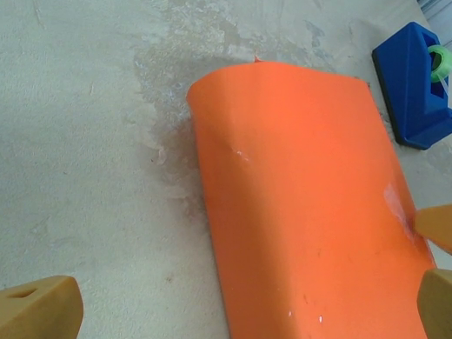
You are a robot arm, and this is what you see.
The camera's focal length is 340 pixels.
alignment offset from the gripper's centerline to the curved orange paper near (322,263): 1.7 in right, then 2.4 in down
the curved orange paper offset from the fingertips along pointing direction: 3.0 in
